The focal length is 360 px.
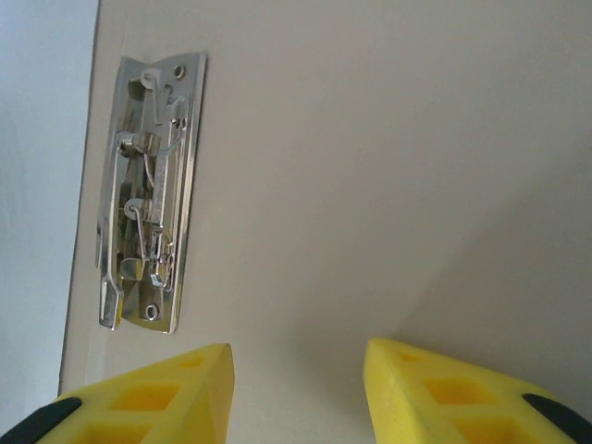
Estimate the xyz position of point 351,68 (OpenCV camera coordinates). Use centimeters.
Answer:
(1.6, -4.4, 10.2)

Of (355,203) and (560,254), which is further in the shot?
(355,203)

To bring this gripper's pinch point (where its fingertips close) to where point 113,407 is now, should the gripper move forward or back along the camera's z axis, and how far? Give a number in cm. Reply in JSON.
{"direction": "back", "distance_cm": 3.0}

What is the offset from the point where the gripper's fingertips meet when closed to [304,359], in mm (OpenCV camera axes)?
(1, 3, 9)

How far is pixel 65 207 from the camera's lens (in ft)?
0.552

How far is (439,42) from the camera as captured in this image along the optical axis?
0.298ft

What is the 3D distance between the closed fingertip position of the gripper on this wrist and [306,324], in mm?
12

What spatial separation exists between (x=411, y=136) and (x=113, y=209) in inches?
4.17

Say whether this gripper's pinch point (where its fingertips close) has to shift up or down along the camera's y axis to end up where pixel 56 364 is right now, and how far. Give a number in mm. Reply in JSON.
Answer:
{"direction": "down", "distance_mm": 30}

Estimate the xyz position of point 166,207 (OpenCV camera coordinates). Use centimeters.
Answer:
(-4.7, -0.5, 12.8)

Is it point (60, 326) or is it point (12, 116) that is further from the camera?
point (12, 116)

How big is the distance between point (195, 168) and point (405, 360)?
0.301 ft

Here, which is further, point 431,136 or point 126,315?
point 126,315

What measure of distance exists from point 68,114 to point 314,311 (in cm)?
15.6

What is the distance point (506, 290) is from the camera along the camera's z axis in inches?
3.15

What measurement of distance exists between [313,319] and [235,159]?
57 mm

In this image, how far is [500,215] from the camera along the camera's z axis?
0.082 m

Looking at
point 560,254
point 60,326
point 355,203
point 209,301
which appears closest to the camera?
point 560,254

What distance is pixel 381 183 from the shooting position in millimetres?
95

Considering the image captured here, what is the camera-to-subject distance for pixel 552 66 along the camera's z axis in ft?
0.259

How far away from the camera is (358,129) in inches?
3.92

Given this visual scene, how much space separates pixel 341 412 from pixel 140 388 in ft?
0.174

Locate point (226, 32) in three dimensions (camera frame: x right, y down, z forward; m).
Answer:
(-0.025, -0.067, 0.126)

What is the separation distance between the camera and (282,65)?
0.114 metres

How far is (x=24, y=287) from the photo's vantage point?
18.2 centimetres

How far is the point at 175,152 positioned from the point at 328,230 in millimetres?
66

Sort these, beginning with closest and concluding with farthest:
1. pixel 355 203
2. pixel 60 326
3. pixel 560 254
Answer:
pixel 560 254 < pixel 355 203 < pixel 60 326
